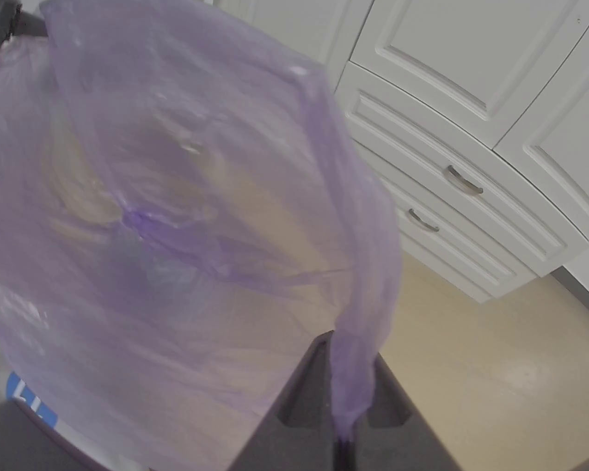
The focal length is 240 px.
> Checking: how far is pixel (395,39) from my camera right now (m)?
Estimated at 0.377 meters.
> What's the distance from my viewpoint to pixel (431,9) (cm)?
Roughly 29.4 centimeters.
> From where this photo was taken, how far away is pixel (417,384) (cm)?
The camera is 53.5 centimeters from pixel (417,384).
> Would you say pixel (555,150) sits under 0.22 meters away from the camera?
No
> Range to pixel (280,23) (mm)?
About 498 millimeters from the camera.
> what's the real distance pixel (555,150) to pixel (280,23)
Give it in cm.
roughly 74.3 centimeters
